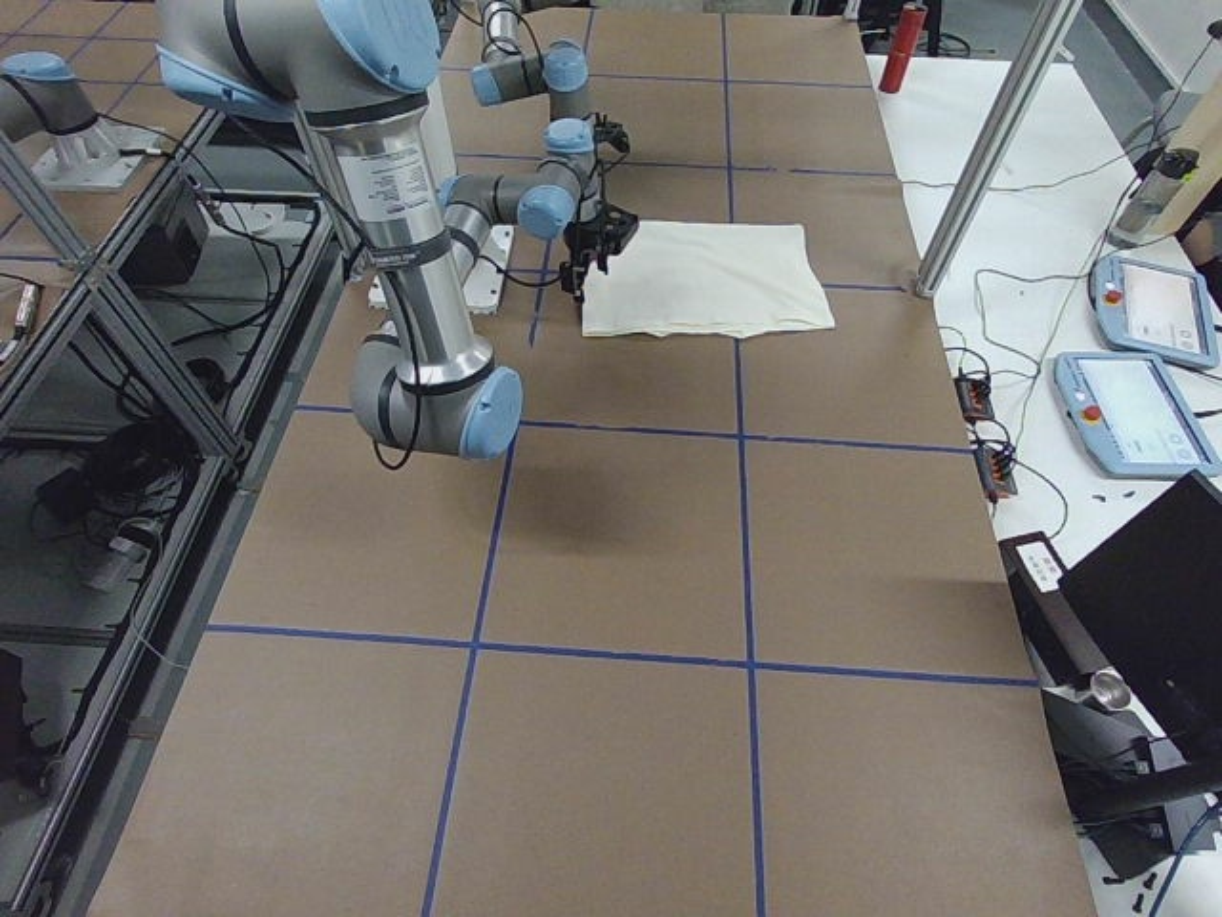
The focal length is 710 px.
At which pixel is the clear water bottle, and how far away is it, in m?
(1148, 197), 1.622 m
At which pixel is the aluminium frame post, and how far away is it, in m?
(1051, 29), 1.018 m
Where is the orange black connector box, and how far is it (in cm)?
(972, 392), 138.1 cm
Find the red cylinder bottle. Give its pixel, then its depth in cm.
(909, 29), 194.5 cm
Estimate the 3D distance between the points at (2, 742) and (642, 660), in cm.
133.1
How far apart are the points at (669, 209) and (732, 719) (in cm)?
111.4
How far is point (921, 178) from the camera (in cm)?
184.6
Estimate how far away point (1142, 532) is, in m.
0.862
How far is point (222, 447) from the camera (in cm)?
209.3
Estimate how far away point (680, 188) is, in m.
1.649
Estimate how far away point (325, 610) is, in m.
1.053
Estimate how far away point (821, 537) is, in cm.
112.3
